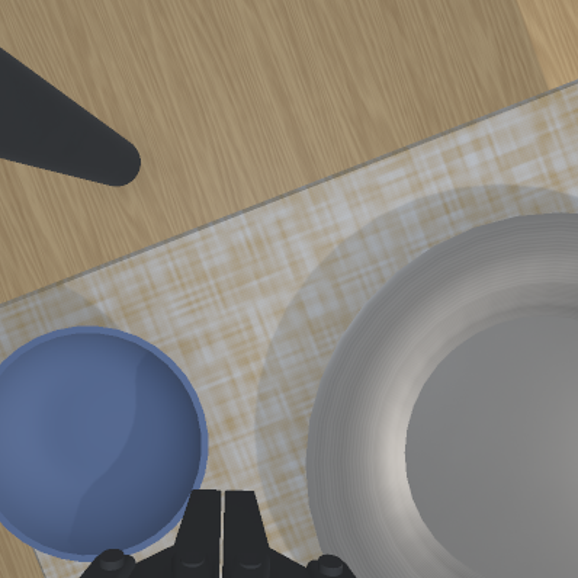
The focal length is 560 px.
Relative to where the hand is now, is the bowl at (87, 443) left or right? Left, I think.
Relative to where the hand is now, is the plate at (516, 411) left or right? Right, I think.
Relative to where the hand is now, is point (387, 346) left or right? Right, I think.
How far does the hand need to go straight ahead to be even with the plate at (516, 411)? The plate at (516, 411) is 11.8 centimeters ahead.
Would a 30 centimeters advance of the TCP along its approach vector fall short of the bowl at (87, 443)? no
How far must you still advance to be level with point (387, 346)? Around 10.9 centimeters forward.
